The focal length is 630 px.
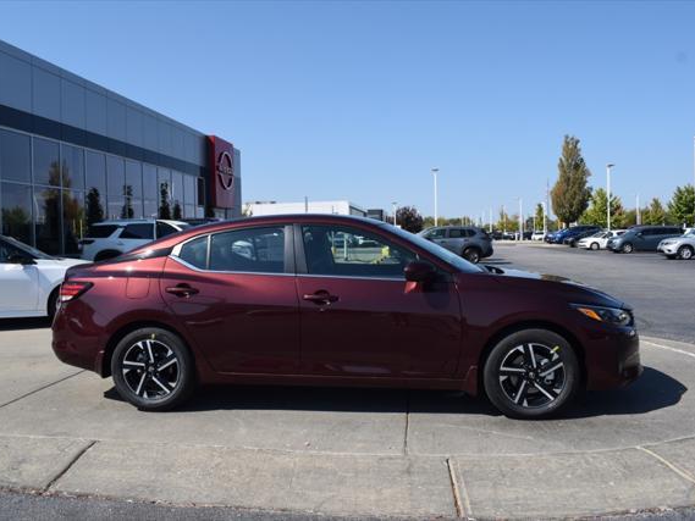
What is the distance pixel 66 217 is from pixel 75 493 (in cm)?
2003

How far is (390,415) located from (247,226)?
194 centimetres

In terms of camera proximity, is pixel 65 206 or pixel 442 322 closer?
pixel 442 322

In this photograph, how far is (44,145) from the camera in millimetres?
20423

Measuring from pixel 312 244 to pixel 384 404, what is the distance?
149 centimetres

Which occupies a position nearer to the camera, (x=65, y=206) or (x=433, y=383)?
(x=433, y=383)

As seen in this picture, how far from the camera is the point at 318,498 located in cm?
366

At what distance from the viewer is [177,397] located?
16.8 ft

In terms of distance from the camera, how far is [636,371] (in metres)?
5.04

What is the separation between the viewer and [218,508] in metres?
3.55

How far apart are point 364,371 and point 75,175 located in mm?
20389

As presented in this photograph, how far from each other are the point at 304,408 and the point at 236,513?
1.80m

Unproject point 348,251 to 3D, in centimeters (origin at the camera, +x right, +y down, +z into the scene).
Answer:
(1, -7, 515)

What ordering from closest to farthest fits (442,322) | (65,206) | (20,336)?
(442,322) < (20,336) < (65,206)

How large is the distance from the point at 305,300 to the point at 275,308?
0.82 ft

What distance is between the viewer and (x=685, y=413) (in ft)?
17.0

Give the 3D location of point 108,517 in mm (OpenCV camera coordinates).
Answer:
(-1313, 1414, 3446)

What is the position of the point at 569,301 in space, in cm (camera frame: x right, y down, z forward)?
(170, 32, 489)

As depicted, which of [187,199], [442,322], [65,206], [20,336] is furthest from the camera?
[187,199]

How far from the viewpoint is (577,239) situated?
5389 cm

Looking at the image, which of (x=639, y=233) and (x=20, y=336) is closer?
(x=20, y=336)

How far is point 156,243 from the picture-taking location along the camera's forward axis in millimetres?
5372

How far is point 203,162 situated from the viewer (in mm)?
37274
